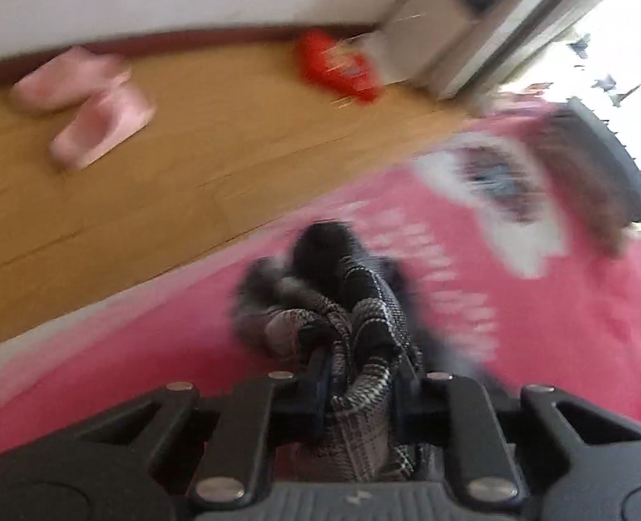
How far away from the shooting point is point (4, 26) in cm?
62.0

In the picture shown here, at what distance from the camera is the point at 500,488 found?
5.9cm

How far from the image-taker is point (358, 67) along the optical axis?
1348 millimetres

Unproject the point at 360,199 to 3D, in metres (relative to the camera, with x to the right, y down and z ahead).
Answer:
(0.033, -0.051, 0.385)

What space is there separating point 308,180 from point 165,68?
44.0cm

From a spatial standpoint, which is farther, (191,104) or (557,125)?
(191,104)

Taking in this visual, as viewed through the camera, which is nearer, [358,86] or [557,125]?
[557,125]

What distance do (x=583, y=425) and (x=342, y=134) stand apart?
1211 millimetres

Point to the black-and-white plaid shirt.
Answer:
(360, 319)

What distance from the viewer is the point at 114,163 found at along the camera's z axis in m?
0.811

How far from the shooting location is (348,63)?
51.70 inches

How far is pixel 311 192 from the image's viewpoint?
1062 mm

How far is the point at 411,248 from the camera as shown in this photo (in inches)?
14.41

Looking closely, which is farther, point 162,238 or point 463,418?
point 162,238

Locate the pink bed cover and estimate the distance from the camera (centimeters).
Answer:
(137, 369), 21.3 centimeters

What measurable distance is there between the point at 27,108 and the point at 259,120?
54.8 cm

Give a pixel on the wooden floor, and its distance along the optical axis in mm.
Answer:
[44,208], 697 mm

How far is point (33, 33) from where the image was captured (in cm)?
68.8

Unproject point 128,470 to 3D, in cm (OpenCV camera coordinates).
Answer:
(-3.2, 3.4, 6.5)

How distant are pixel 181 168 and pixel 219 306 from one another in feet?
2.325
